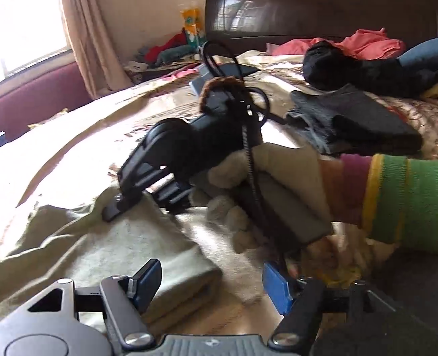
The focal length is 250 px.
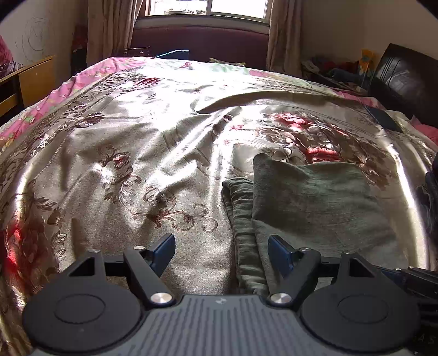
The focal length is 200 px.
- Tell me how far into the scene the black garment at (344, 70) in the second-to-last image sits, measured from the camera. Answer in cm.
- around 55.2 cm
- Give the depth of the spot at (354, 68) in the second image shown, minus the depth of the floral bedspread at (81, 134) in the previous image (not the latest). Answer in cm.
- 75.5 cm
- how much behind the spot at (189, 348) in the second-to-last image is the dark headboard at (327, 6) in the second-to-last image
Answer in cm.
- around 81.2 cm
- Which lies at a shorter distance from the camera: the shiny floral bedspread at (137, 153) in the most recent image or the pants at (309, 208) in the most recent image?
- the pants
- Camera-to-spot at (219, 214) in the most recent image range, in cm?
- around 22.4 cm
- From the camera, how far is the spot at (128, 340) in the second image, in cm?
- around 3.9 cm
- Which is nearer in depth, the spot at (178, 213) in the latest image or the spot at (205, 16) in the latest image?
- the spot at (178, 213) in the latest image
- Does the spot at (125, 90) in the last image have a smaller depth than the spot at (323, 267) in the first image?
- no
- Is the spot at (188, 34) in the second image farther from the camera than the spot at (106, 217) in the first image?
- yes
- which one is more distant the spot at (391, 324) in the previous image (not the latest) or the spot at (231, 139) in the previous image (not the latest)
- the spot at (231, 139) in the previous image (not the latest)
